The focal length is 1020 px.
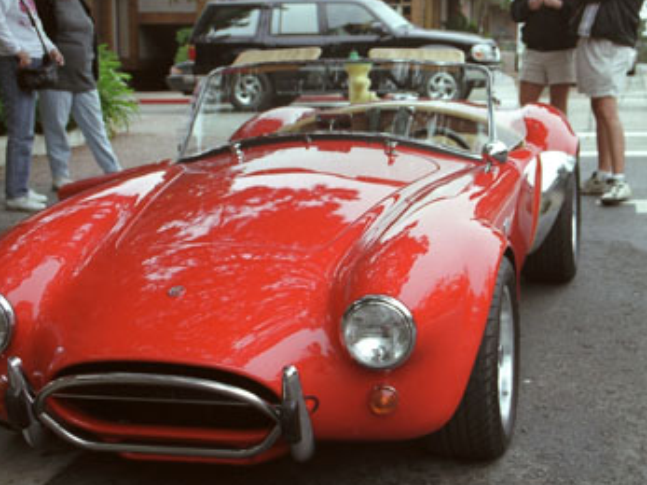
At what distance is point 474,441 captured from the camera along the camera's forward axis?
3.00 m

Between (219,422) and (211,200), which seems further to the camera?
(211,200)

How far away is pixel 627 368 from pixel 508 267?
3.47ft

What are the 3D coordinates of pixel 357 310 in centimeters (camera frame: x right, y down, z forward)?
(9, 18, 272)

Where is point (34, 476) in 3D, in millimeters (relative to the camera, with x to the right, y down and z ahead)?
(-896, 727, 3172)

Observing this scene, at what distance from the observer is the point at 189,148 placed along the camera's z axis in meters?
4.46

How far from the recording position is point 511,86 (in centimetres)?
2111

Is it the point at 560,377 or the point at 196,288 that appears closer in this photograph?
the point at 196,288

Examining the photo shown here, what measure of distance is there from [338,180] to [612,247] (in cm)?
305

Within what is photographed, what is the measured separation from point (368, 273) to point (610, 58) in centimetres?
501

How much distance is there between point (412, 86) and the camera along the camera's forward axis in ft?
15.0

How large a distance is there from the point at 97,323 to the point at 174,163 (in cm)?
157

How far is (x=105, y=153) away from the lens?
24.7 feet

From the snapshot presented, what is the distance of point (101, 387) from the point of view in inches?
108

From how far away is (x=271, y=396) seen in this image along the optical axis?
2.67 metres

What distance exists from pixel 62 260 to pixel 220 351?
0.84 metres

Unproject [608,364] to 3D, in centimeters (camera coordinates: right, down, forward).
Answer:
(115, 49, 404)

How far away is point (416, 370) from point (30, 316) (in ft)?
3.80

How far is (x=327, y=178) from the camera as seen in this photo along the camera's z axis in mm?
3712

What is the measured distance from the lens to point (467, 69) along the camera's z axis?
460cm

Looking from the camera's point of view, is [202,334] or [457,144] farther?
[457,144]

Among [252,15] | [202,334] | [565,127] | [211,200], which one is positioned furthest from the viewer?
[252,15]

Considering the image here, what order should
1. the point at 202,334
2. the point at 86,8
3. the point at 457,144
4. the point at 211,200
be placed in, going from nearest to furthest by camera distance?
the point at 202,334 → the point at 211,200 → the point at 457,144 → the point at 86,8
